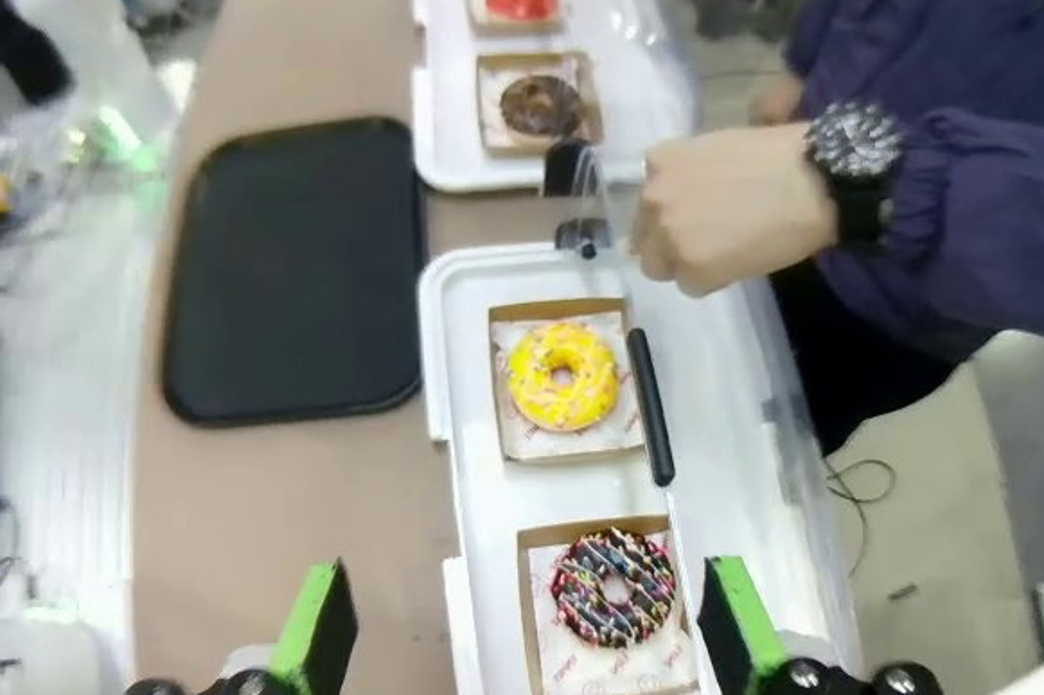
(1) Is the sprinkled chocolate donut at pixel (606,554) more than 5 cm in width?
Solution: Yep
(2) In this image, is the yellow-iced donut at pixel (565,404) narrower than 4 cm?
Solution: Nope
